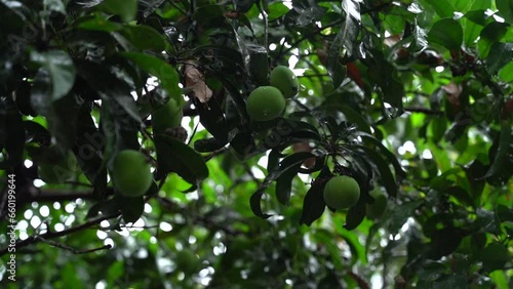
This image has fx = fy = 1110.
Between the unripe mango at (x=131, y=173) and the tree branch at (x=424, y=111), which is nearer the lens? Tell me briefly. The unripe mango is the nearer one.
What's nearer the camera in this picture, the green leaf at (x=158, y=72) or the thin twig at (x=72, y=248)? Tell me briefly. Closer: the green leaf
What would you say the width of the unripe mango at (x=131, y=173) is? Tell me briefly. Best guess: 0.06 metres.
What is the true 3D distance from the thin twig at (x=72, y=248) to the unripe mango at (x=131, y=173)? Tell me briefly. My estimate is 0.52 metres.
